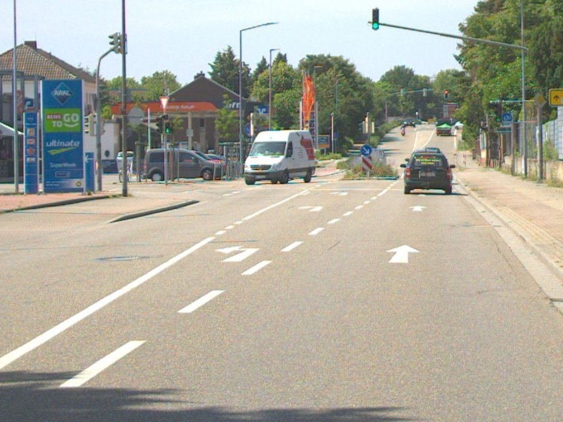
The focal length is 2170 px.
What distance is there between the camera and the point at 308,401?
1289 cm

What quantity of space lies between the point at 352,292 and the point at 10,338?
237 inches

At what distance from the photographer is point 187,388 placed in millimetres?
13576

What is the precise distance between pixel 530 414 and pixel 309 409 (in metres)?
1.26

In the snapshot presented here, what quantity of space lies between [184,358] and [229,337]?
177 centimetres

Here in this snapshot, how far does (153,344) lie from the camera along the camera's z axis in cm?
1670

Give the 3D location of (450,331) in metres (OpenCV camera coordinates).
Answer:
(1.40, 1.00, 18.04)

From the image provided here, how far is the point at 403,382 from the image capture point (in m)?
14.1

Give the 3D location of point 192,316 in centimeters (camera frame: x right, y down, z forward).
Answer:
(-79, 93, 1945)

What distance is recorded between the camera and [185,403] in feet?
42.1

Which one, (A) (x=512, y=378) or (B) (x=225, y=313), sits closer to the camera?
(A) (x=512, y=378)

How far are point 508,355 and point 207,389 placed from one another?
3229mm

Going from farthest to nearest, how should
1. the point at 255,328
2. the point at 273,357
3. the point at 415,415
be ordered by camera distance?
the point at 255,328 → the point at 273,357 → the point at 415,415

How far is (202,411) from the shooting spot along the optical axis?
12.4m

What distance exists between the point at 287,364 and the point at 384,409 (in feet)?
8.79

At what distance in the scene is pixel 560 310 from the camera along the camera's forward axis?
20562 mm

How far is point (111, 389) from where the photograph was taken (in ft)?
44.4

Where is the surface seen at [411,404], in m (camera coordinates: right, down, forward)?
(0.76, 1.13, 12.79)

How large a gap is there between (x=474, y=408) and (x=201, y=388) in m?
1.89

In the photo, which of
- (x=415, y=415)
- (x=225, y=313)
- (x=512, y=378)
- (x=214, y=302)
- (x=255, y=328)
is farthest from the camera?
(x=214, y=302)

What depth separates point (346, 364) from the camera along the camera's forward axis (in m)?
15.2

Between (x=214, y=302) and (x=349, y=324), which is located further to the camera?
(x=214, y=302)
